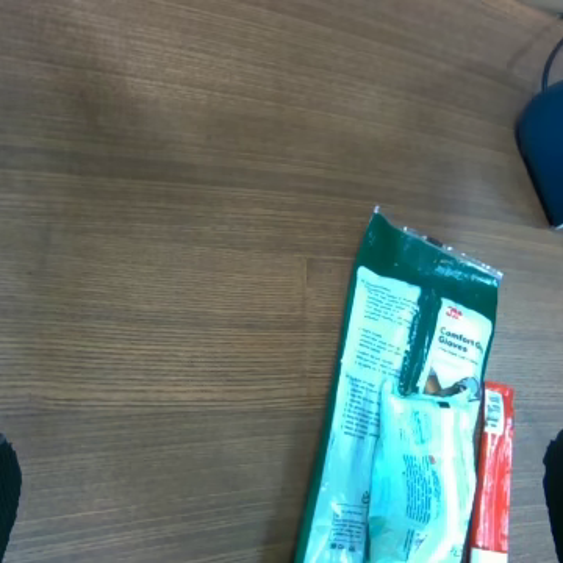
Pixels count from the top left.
Estimate the left/right move needed to align the gripper with the packet seen at (423, 291). Report lengths in inches. Answer in a sentence.
Seen from the wrist camera, the packet seen at (423, 291) is offset from the fingertips by 4.0in right.
Is the barcode seen at (494, 401) left or right of the gripper, and by how much, in inches? Answer in a sentence.
To line the gripper up with the barcode seen at (494, 401), it needs to move 6.4in right.
